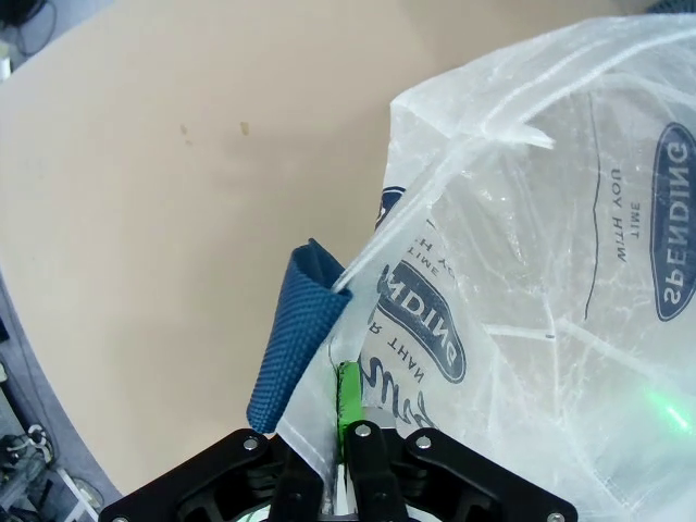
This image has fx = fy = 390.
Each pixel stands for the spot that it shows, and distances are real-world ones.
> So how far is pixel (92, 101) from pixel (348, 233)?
approx. 29.5 centimeters
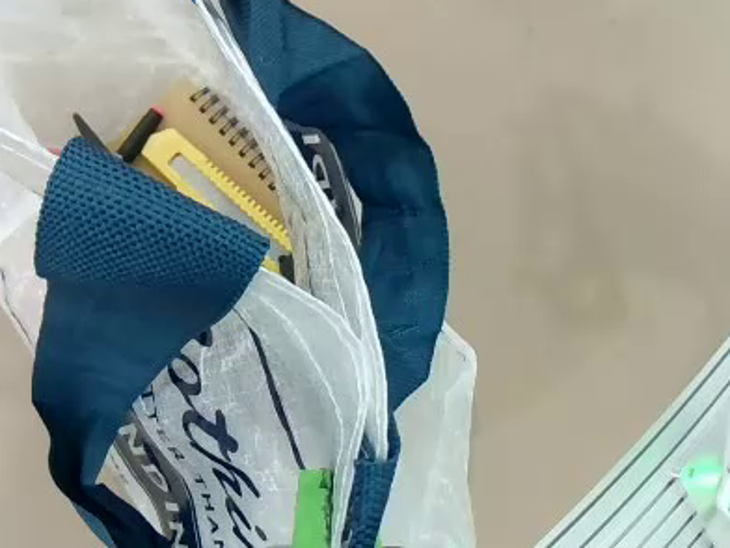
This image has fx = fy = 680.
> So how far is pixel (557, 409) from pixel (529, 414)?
approx. 2.2 centimeters
